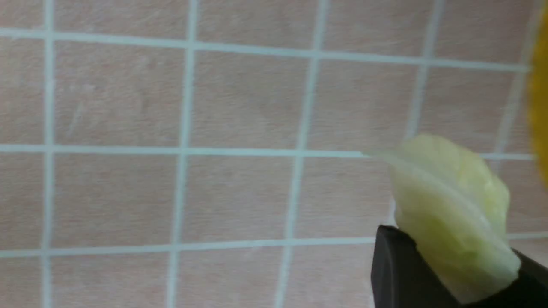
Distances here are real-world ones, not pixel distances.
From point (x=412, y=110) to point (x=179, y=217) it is 12.7 cm.
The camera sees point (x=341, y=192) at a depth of 19.7 cm.
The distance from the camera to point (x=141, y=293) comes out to 18.9 cm.
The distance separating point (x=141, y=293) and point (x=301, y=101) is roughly 12.1 cm.
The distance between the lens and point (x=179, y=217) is 18.4 cm.
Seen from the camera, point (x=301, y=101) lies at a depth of 18.4 cm.
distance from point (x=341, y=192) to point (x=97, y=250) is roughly 12.0 cm
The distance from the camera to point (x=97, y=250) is 18.0 cm.
